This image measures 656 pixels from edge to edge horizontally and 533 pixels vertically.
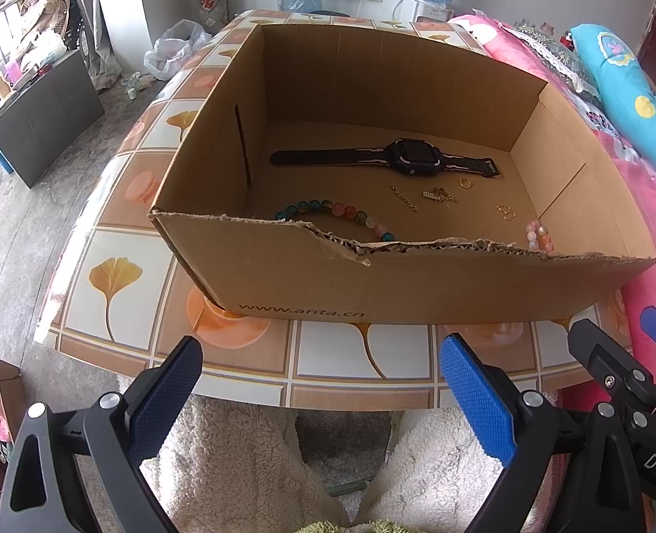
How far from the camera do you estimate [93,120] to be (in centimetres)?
100.5

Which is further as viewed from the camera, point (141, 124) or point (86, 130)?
point (86, 130)

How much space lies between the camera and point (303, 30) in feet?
0.671

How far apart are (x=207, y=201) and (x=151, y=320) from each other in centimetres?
10.3

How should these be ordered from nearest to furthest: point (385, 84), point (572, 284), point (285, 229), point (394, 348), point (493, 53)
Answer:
point (285, 229), point (572, 284), point (394, 348), point (385, 84), point (493, 53)

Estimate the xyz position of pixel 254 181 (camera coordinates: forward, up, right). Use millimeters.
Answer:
(250, 74, -64)

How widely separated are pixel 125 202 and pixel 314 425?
1.851 ft

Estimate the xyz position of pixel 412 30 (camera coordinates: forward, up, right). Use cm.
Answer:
(51.1, 53.9, 19.8)

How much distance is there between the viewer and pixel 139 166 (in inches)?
9.77

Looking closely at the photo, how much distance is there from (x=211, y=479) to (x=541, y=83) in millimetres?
466

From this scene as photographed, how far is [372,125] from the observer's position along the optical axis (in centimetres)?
29.5

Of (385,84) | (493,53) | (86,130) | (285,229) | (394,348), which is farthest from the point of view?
(86,130)

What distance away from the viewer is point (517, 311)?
0.182 m

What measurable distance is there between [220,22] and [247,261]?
1.996 meters

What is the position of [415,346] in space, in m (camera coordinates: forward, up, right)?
(0.195, -0.055, 0.060)

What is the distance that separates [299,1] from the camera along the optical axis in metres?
1.229

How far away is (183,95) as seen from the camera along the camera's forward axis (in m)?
0.310

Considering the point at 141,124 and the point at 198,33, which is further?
the point at 198,33

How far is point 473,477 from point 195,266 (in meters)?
0.262

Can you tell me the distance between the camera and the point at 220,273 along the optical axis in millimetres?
137

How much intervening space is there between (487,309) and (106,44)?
202.0 centimetres

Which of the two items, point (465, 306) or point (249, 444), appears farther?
point (249, 444)

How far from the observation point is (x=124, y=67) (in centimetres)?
115.6
